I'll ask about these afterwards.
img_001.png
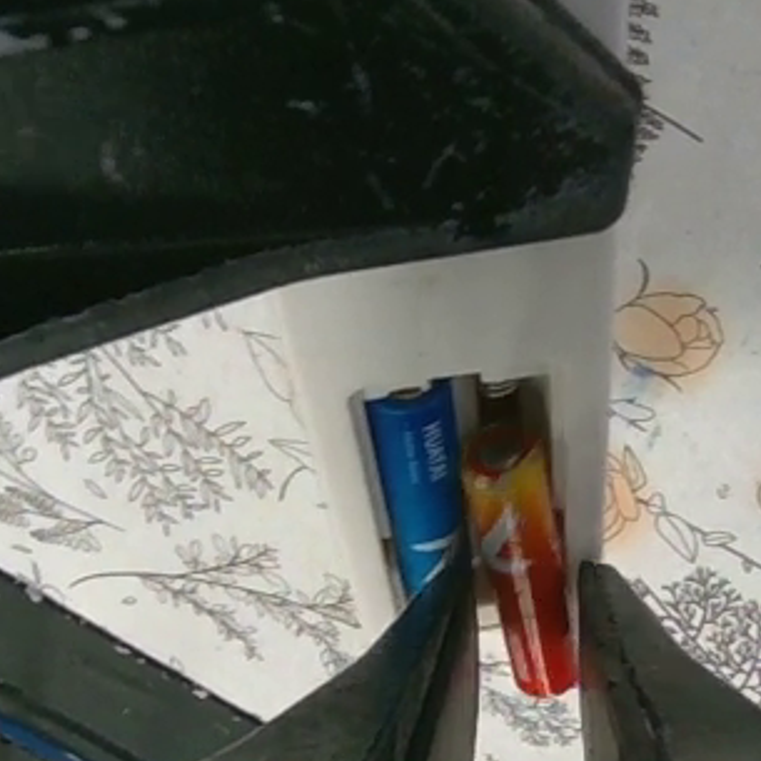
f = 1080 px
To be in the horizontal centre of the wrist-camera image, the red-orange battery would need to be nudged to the left.
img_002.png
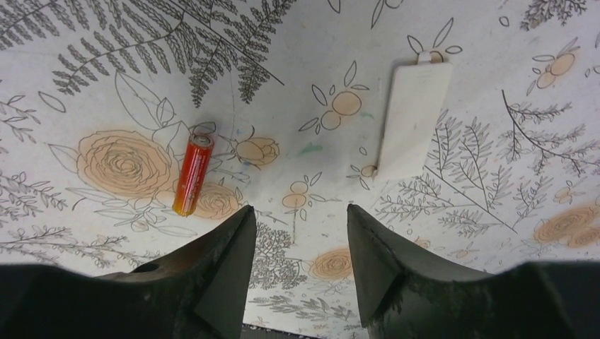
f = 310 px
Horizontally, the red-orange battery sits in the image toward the left.
